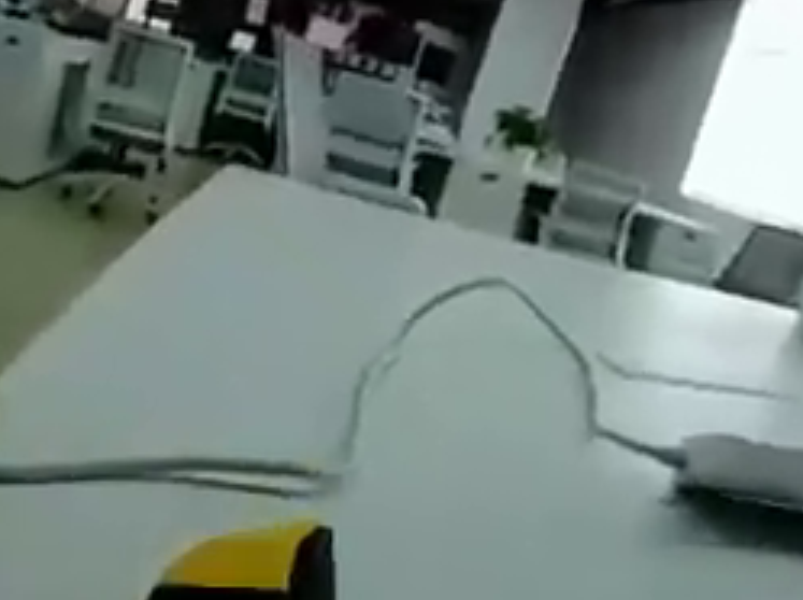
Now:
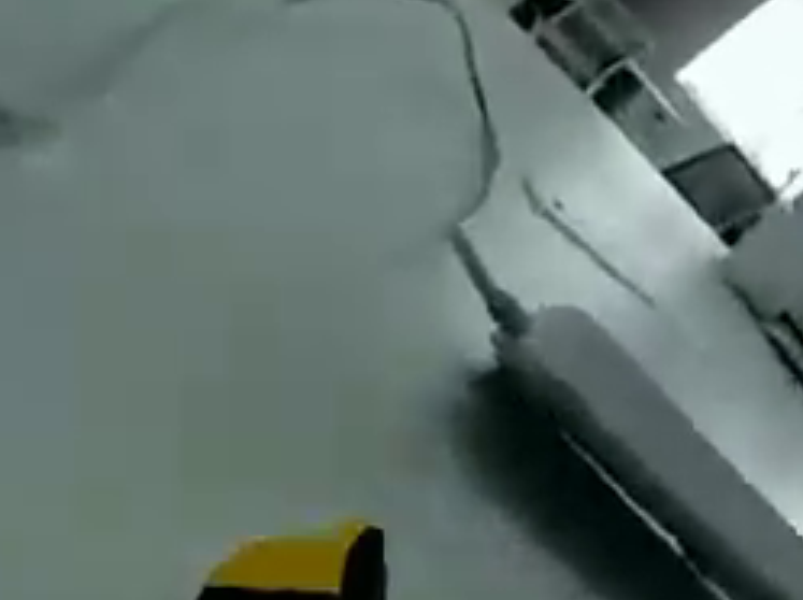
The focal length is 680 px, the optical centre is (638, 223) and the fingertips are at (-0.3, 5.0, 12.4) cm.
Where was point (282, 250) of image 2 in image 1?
[519, 479]
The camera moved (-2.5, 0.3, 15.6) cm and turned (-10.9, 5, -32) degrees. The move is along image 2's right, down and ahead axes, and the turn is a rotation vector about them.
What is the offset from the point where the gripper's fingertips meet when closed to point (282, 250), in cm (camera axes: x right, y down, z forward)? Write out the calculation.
Same point in image 1: (519, 479)
Lens distortion: too large to triangulate
Depth by eye ≈ 19.4 cm
Right of the camera ≈ -11.3 cm
Down from the camera ≈ 0.8 cm
From the fingertips = (right, down, depth) − fingertips = (-11.3, 0.8, 19.4) − (-0.3, 5.0, 12.4) = (-11.0, -4.2, 7.0) cm
Between the fingers? no
